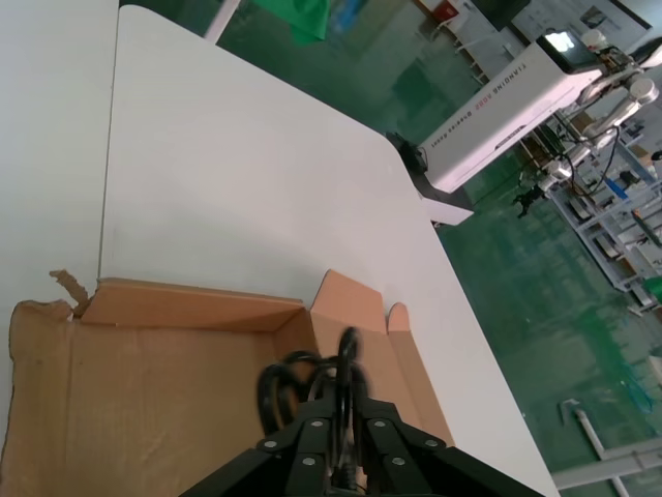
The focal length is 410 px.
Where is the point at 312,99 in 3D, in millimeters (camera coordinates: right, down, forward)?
(-37, -280, 752)

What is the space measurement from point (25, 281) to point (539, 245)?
393.0 cm

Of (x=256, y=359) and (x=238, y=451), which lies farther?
(x=256, y=359)

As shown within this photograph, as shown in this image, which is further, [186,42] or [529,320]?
[529,320]

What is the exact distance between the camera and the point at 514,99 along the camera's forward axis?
1.780m

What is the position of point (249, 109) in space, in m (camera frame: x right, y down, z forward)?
(-0.121, -0.207, 0.591)

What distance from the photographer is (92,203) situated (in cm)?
34.5

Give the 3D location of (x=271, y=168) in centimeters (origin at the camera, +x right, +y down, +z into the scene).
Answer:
(-8.2, -11.1, 54.5)

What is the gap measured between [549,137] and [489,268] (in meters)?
2.364

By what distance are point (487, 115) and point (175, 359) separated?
6.252 ft

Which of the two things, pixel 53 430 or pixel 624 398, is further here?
pixel 624 398

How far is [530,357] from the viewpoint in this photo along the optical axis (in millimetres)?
2447

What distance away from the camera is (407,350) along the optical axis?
0.498 metres

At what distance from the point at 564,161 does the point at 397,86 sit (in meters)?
1.947

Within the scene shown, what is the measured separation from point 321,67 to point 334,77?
11.9cm

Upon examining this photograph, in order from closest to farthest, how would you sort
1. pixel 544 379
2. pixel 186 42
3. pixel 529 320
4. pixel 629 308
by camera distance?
1. pixel 186 42
2. pixel 544 379
3. pixel 529 320
4. pixel 629 308

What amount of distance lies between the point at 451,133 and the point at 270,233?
1757 millimetres

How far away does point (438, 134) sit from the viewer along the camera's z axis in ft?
6.731

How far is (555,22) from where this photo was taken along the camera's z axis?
182.00 inches

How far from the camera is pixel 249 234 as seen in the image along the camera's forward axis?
44.8cm

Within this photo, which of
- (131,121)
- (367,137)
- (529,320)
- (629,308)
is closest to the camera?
(131,121)

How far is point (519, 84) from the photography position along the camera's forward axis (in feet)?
5.807

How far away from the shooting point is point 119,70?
0.459 m
